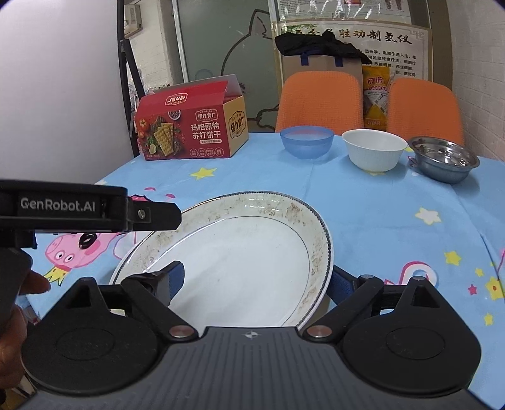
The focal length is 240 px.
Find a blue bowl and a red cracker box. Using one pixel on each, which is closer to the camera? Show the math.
Blue bowl: pixel (305, 141), depth ≈ 37.6 cm
Red cracker box: pixel (197, 118), depth ≈ 43.5 cm
Comparison: 37.6 < 43.5
Closer: blue bowl
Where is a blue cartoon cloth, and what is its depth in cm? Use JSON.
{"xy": [398, 224], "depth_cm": 24.0}
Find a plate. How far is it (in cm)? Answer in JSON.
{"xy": [255, 254], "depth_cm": 17.1}
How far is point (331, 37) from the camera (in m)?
0.989
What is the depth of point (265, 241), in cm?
17.5
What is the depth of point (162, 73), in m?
1.599
